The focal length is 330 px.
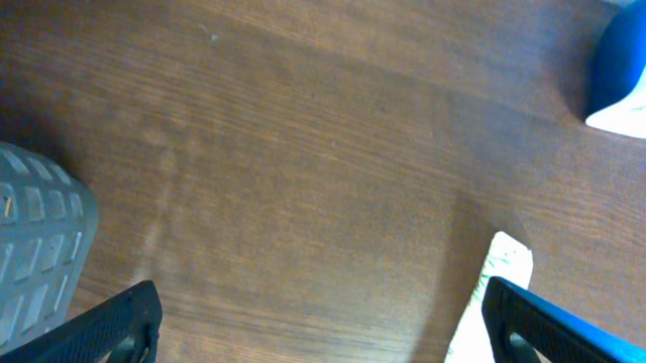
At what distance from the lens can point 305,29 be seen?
311mm

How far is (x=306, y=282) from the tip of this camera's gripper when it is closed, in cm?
20.9

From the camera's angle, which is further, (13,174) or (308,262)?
(308,262)

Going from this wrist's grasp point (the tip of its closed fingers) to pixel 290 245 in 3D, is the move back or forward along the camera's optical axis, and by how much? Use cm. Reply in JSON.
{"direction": "forward", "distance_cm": 20.1}

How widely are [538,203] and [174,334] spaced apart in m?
0.365

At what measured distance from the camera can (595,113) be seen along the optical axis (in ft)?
1.034

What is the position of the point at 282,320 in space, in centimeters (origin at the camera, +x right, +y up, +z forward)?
(-3.7, -12.3, 29.0)

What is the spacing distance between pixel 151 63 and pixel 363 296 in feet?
0.939

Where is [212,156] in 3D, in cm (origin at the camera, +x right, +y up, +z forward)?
(-10.0, 2.3, 29.3)

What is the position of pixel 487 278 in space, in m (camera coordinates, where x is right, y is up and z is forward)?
(0.140, -0.083, 0.281)

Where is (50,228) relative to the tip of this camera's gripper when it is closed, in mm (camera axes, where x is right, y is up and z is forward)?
(-167, 5, 104)

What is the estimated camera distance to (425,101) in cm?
32.1

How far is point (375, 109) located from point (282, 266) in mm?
171

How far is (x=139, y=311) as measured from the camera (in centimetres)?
8.5

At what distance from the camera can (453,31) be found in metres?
0.330

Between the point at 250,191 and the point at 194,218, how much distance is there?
0.054m

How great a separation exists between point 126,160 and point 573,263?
0.439 meters

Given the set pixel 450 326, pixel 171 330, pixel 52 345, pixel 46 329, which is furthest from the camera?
pixel 450 326

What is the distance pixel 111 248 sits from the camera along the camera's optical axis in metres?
0.278

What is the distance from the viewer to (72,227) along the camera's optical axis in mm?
223

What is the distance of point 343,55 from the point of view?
0.314 meters

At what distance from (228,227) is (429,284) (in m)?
0.194

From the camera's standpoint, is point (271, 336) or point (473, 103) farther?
point (473, 103)

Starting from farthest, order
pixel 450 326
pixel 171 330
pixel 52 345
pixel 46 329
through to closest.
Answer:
pixel 450 326 > pixel 171 330 > pixel 46 329 > pixel 52 345

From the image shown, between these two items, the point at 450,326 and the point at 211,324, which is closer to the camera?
the point at 211,324

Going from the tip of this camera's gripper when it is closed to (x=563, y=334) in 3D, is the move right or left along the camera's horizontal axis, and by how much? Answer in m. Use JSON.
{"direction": "right", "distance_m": 0.049}

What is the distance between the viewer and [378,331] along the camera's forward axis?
0.300 m
